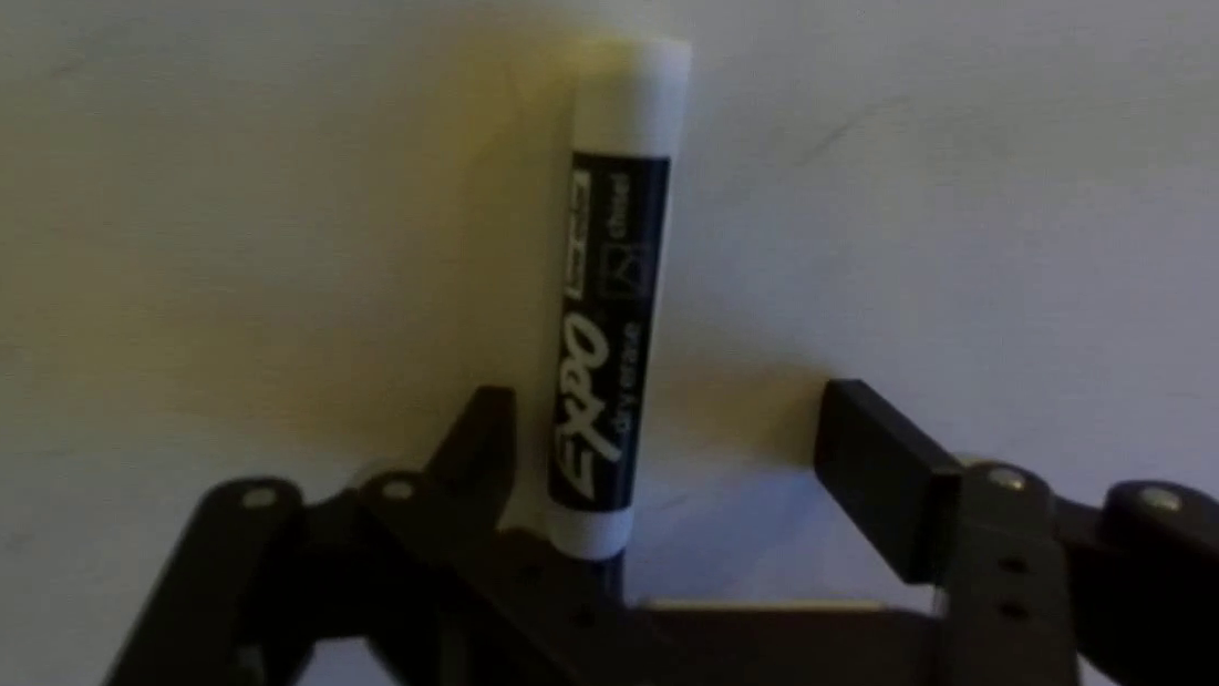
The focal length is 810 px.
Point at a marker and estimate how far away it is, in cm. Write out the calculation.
Pixel: (630, 94)
Opposite edges: (564, 292), (654, 303)
Apparent span = √((654 − 564)² + (303 − 292)²) = 91 px
Actual span ≈ 1.6 cm
Distance = focal length × actual span / apparent span = 810 × 1.6 / 91 = 14.2 cm
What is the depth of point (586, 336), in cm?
14.2
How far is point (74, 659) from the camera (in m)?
0.166
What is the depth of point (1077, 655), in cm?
8.0
